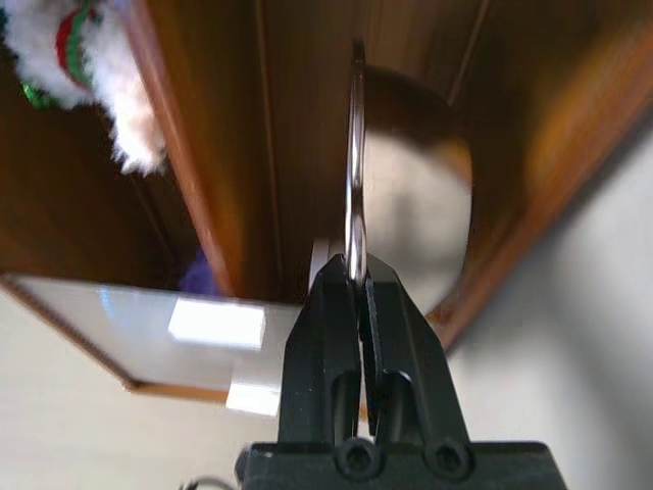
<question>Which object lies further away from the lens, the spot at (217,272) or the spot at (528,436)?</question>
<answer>the spot at (217,272)</answer>
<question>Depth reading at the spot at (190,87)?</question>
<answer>16.8 cm</answer>
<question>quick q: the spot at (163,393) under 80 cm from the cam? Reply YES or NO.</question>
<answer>YES</answer>
